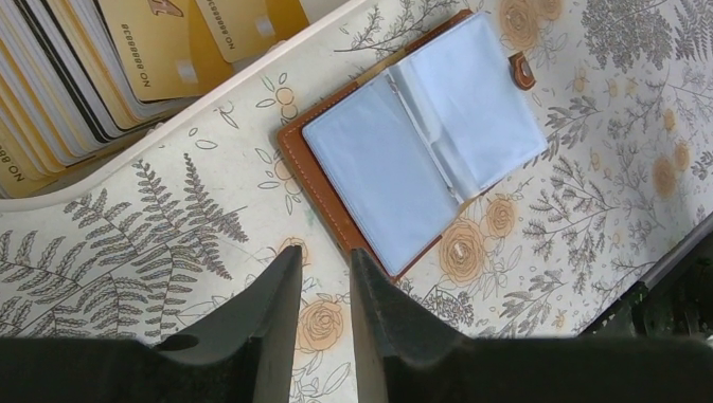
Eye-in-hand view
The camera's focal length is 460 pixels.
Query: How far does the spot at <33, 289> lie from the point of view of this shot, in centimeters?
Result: Approx. 17 cm.
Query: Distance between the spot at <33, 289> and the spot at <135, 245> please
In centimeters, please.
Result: Approx. 4 cm.
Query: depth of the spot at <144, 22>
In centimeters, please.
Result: Approx. 17 cm.
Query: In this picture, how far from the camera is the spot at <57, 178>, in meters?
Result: Approx. 0.15 m.
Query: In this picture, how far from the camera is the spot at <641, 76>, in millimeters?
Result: Approx. 412 mm.
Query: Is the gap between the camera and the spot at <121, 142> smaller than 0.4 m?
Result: Yes.
